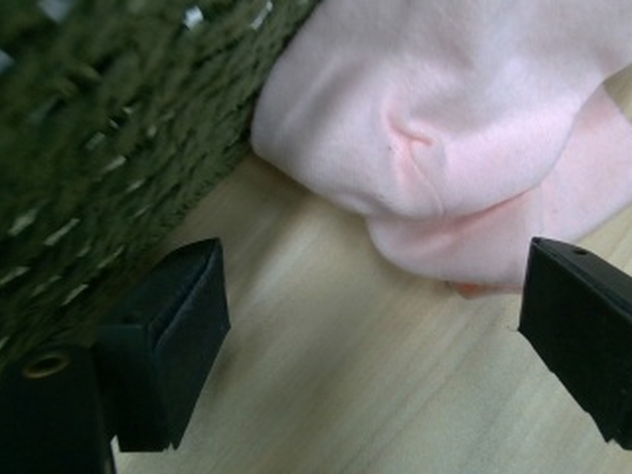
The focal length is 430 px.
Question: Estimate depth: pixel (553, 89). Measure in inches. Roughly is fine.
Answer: around 4 in

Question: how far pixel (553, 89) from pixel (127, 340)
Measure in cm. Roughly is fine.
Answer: around 12 cm

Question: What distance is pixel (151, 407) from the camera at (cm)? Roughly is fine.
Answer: around 7 cm

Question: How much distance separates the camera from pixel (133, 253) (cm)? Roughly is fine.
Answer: around 11 cm

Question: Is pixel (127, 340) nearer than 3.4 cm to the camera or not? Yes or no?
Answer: no

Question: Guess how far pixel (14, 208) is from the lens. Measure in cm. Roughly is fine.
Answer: around 6 cm

